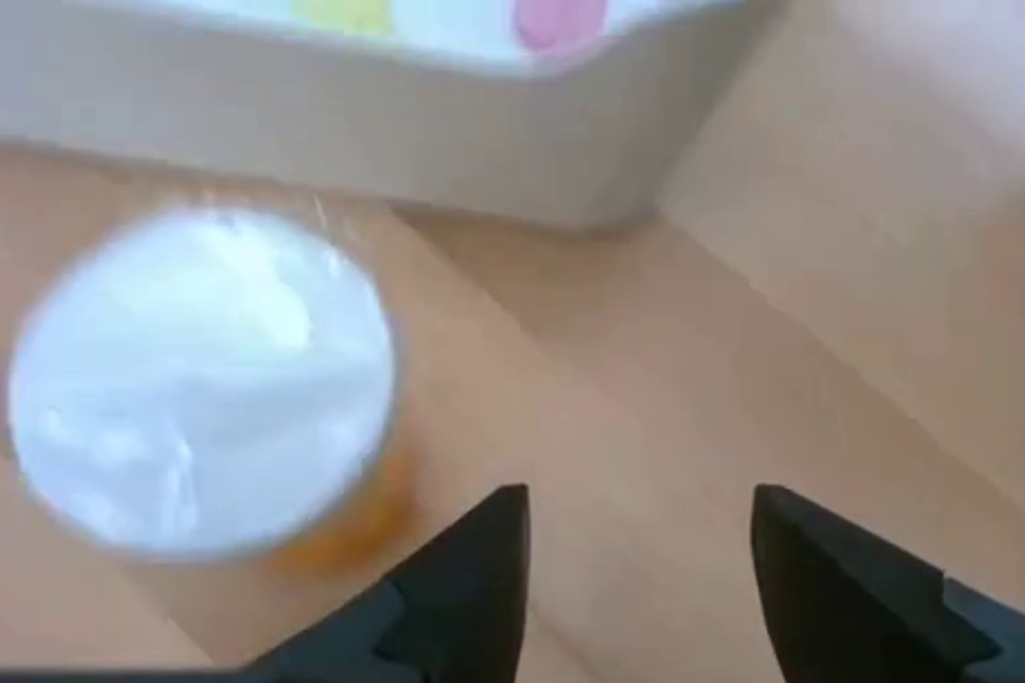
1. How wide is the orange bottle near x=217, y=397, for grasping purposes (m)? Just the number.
0.046
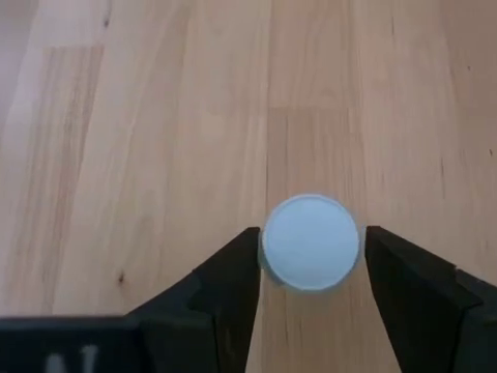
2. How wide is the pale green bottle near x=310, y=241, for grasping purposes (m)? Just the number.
0.026
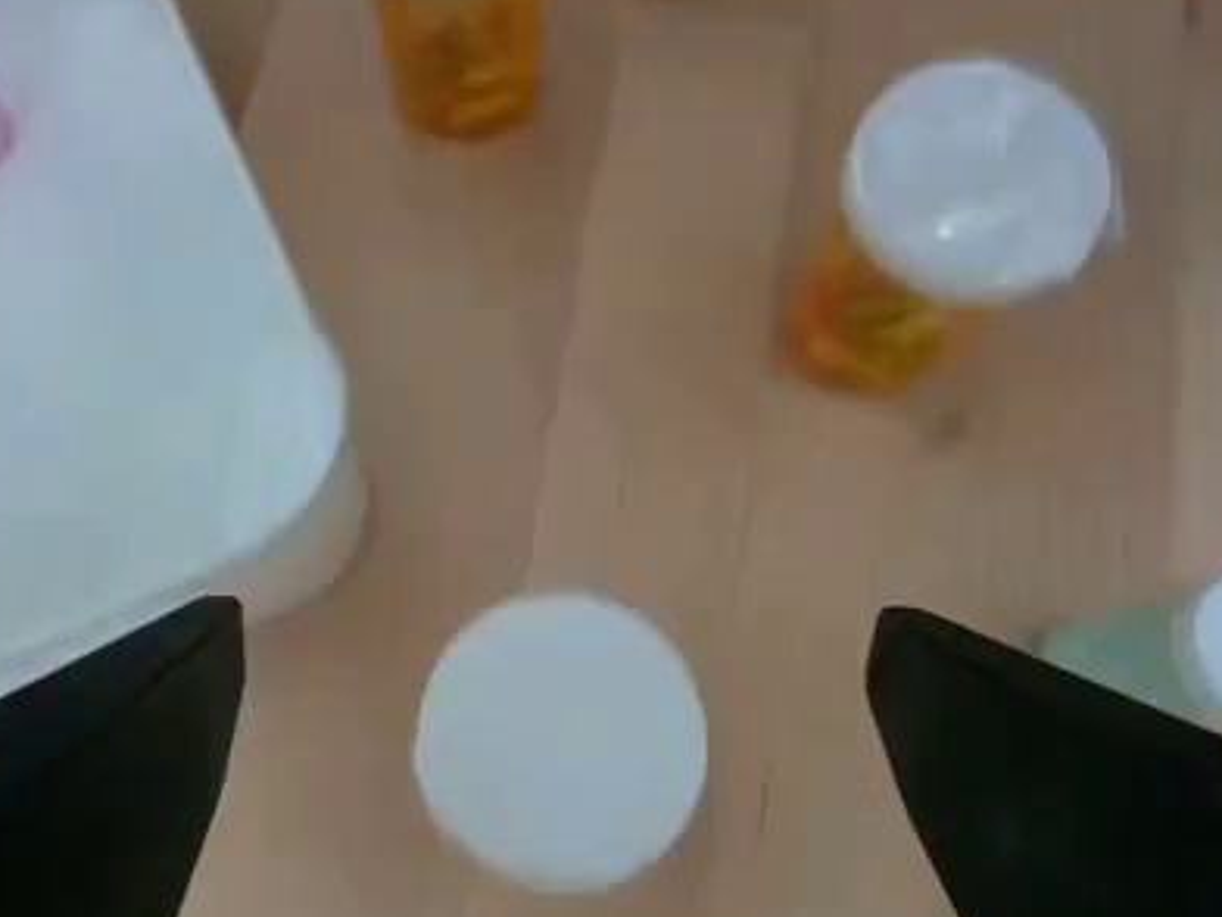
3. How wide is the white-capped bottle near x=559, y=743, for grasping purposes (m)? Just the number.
0.044
